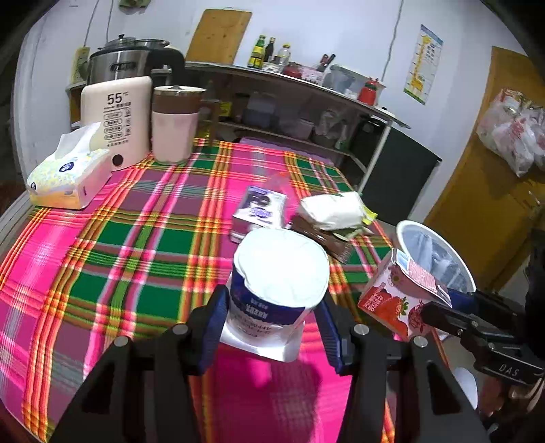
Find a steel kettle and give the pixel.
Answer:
(122, 64)

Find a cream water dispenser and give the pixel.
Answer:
(115, 119)

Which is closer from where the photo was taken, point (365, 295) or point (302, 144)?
point (365, 295)

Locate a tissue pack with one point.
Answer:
(68, 177)

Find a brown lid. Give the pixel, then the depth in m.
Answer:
[177,103], 0.256 m

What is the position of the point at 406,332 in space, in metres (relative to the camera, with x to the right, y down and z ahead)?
(0.113, 0.081, 0.132)

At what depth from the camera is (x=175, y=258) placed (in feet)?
0.621

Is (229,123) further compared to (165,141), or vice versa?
(229,123)

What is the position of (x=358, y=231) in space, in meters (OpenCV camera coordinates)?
(0.125, -0.003, 0.278)

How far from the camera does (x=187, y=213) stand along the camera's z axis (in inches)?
9.52

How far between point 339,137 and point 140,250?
122.8cm

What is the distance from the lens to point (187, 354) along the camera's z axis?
66mm

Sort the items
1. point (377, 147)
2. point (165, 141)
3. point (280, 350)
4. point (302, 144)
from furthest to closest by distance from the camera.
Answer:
point (302, 144) > point (377, 147) > point (165, 141) > point (280, 350)

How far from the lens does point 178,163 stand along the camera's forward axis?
33.0 cm

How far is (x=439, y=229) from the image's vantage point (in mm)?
1241

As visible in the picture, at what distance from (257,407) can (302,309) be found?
0.309ft

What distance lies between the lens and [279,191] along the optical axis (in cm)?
33.3

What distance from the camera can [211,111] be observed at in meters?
0.308

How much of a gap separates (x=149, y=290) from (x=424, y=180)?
1.685 metres

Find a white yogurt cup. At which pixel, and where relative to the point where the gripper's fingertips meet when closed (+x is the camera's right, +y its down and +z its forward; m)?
[277, 279], offset (0.004, -0.015, -0.042)

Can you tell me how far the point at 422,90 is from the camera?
3.085 ft

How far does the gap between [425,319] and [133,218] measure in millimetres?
307
